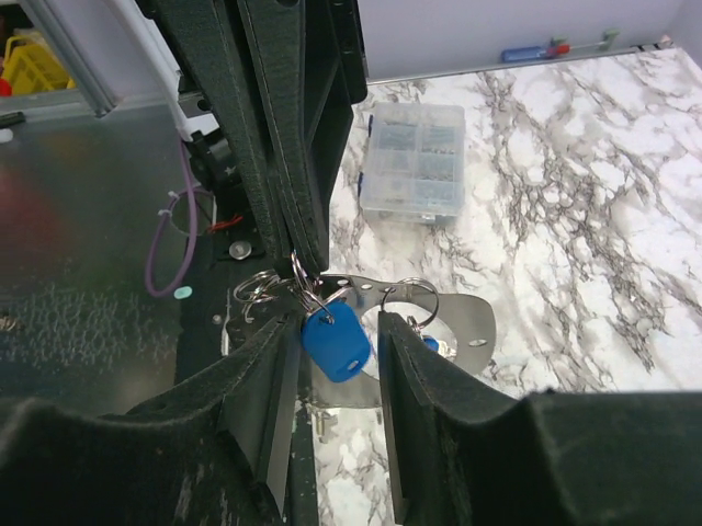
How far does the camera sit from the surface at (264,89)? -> Estimated at 0.122 m.
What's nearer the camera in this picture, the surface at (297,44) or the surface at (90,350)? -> It looks like the surface at (297,44) is nearer.
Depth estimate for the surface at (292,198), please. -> It's roughly 0.128 m from the lens.
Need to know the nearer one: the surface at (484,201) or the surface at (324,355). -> The surface at (324,355), by the look of it.
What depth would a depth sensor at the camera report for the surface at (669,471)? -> 0.029 m or so.
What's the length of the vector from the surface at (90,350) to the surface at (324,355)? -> roughly 0.497 m
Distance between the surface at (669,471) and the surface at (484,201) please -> That's roughly 0.608 m.
